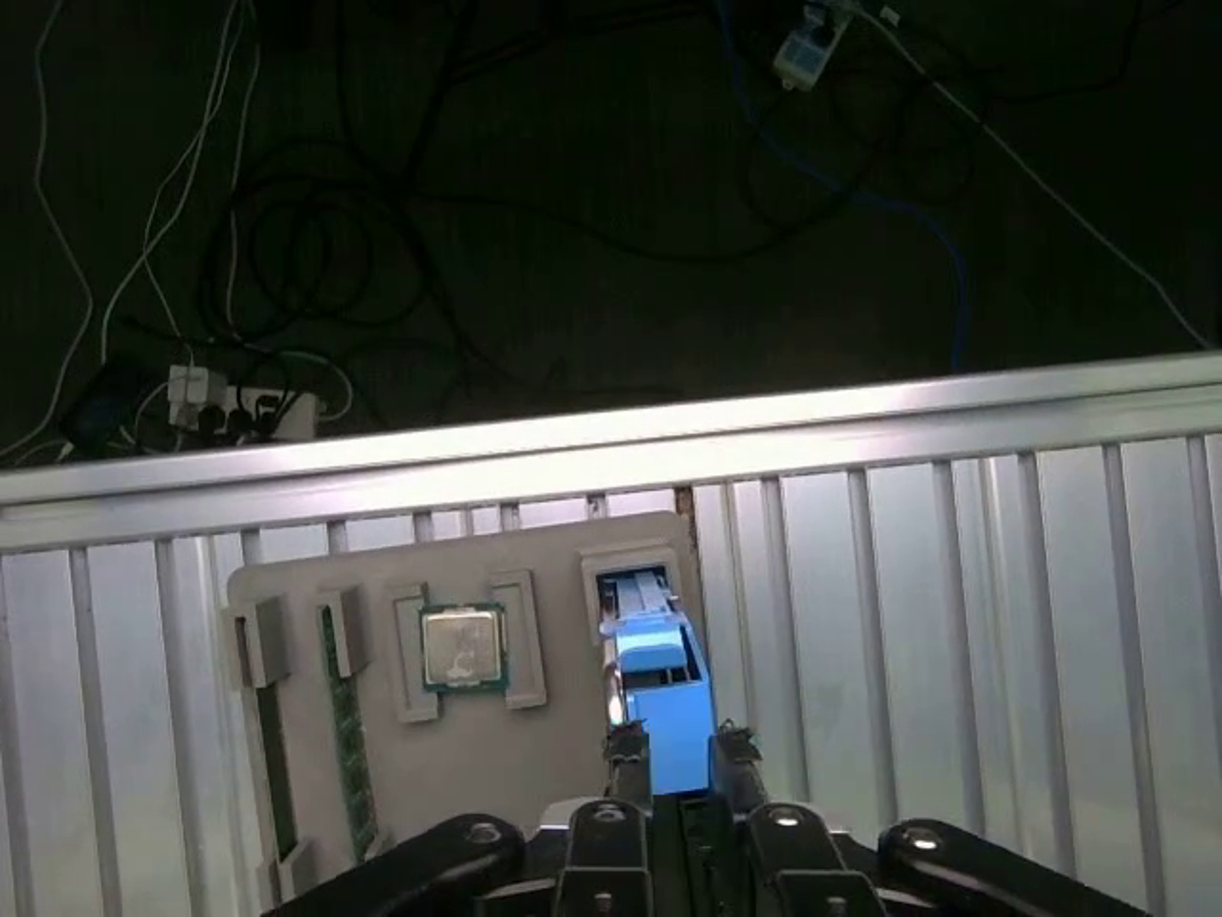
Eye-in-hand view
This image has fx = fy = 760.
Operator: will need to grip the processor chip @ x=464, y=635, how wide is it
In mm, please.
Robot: 33
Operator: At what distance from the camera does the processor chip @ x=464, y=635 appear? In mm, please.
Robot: 321
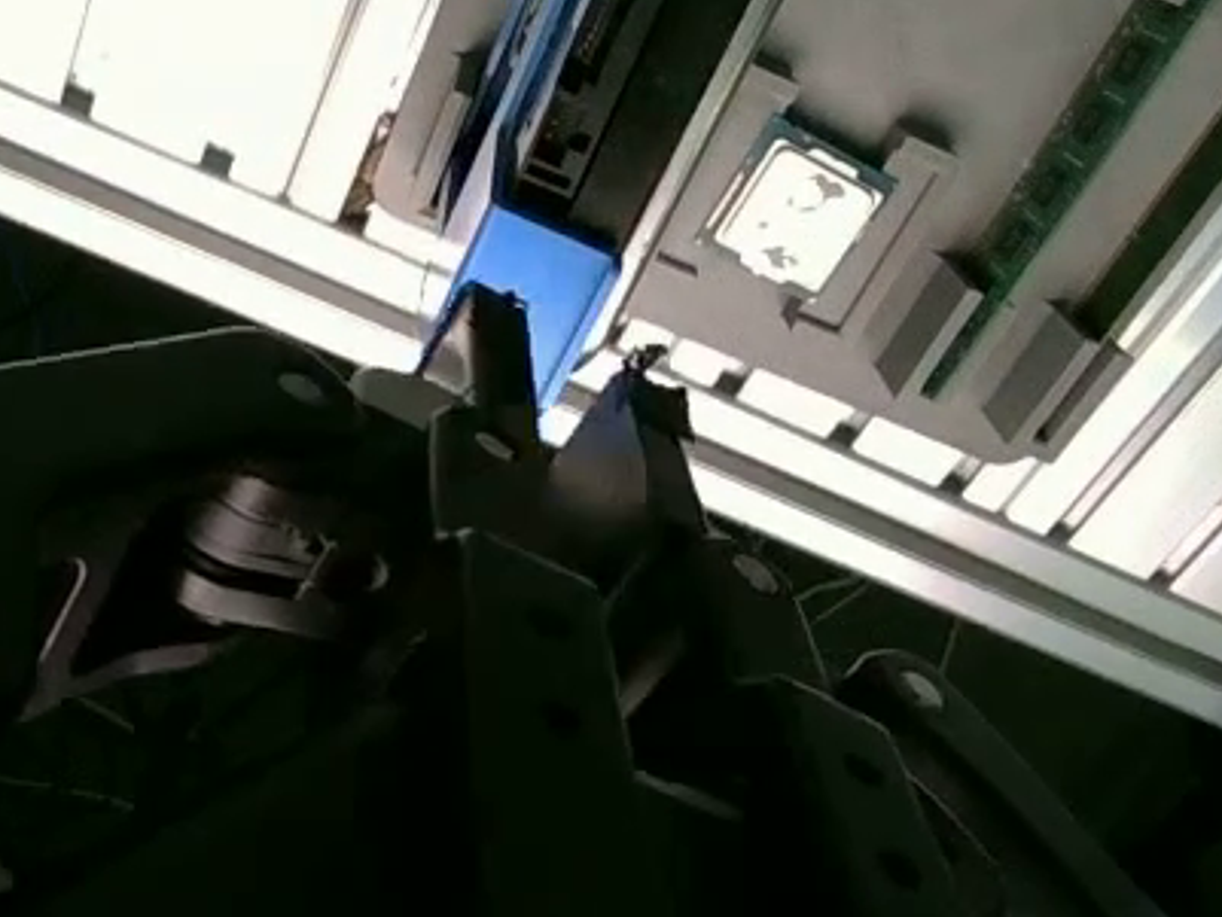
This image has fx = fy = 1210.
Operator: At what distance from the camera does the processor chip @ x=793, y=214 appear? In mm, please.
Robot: 306
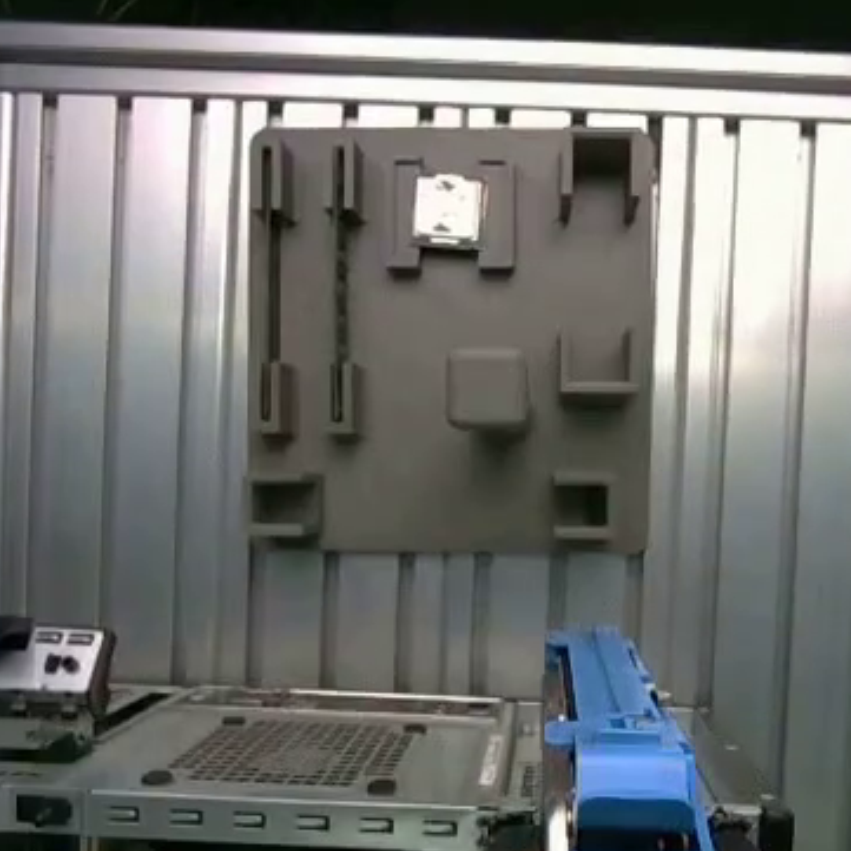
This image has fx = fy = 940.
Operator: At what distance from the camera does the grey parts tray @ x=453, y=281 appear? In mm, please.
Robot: 475
